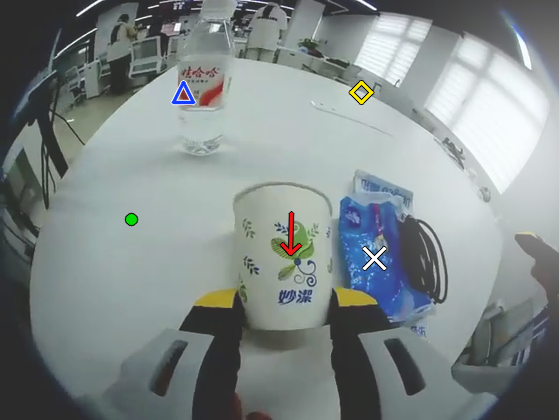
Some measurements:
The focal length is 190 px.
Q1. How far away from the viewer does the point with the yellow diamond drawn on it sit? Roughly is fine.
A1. 35 inches.

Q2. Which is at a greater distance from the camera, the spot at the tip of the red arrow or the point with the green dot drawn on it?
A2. The point with the green dot drawn on it.

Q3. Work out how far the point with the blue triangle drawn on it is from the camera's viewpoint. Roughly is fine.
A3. 5 inches.

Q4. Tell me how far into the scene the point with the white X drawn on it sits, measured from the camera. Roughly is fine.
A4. 6 inches.

